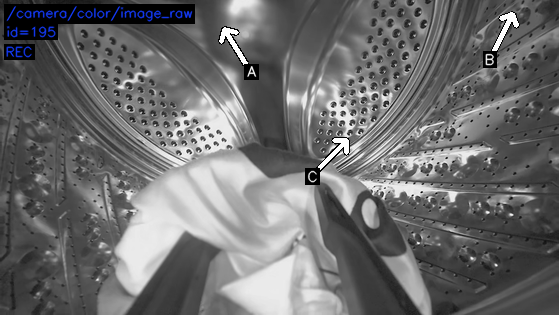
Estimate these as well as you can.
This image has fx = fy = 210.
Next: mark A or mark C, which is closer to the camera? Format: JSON {"result": "mark A"}
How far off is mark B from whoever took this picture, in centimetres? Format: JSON {"result_cm": 19}
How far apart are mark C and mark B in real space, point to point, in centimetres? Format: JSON {"result_cm": 22}
